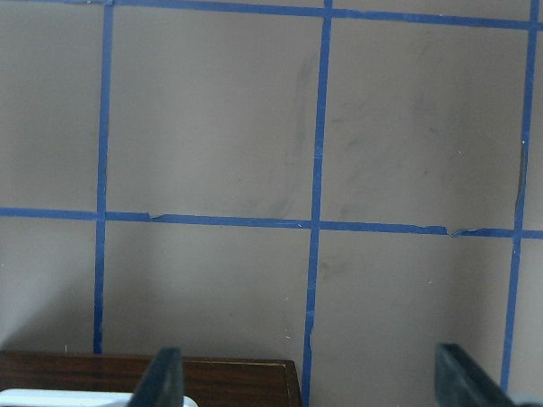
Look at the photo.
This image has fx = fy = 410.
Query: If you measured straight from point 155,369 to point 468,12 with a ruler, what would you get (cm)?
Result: ~50.8 cm
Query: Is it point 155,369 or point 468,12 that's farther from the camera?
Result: Point 468,12
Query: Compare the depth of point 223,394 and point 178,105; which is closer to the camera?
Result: Point 223,394
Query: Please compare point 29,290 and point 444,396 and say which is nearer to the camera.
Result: Point 444,396
